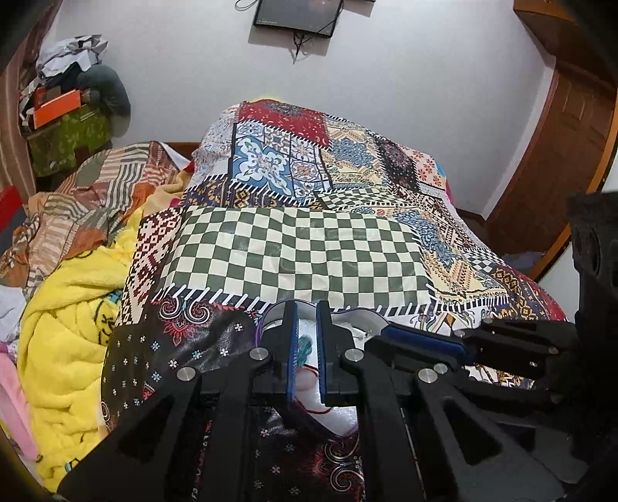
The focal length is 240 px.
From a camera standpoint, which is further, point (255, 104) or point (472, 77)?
point (472, 77)

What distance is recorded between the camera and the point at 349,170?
1.668ft

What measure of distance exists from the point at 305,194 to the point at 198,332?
35.5cm

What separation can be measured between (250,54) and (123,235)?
1.13 m

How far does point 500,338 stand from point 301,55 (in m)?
1.37

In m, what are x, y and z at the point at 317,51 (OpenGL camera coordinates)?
(0.040, 1.039, -0.929)

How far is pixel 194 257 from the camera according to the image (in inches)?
7.23

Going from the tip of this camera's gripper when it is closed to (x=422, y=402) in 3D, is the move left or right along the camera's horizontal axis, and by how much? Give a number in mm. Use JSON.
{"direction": "right", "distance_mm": 34}

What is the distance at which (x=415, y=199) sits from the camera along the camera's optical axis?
23.06 inches

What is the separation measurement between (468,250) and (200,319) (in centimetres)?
56.7

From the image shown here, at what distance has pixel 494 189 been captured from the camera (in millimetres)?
1728

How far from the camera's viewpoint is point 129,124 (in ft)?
3.22

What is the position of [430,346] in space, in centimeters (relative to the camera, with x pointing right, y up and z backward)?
(6.6, -5.4, -11.1)

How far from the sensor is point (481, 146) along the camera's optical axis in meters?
1.40

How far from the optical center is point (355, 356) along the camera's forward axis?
0.08 meters

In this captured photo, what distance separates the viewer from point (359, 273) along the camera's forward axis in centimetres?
21.6

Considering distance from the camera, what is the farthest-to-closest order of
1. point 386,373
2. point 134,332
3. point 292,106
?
point 292,106, point 134,332, point 386,373

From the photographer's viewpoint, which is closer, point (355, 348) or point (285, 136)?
point (355, 348)

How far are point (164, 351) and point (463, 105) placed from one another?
74.30 inches

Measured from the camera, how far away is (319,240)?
0.786 feet

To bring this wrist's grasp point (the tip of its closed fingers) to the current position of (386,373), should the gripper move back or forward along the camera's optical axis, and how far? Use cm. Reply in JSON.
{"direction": "back", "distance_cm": 6.2}

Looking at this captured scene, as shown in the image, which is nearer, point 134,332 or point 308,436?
point 308,436

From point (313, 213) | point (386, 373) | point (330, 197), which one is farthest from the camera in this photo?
point (330, 197)

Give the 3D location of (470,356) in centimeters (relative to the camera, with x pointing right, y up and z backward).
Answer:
(8.5, -5.8, -9.6)

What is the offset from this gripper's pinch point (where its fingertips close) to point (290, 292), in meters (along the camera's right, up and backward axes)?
(-0.016, -0.002, -0.069)

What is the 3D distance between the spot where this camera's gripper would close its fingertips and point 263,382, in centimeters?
6.5

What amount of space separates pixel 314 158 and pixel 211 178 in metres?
0.25
